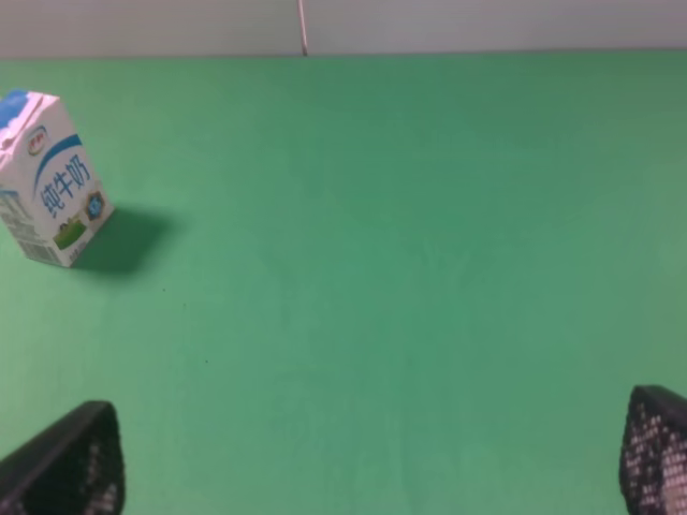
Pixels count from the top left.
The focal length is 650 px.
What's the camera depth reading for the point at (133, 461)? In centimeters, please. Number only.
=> 39.0
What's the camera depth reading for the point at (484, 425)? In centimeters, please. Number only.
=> 39.5
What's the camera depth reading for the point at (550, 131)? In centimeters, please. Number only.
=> 57.4
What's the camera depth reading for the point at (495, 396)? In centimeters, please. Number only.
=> 40.7
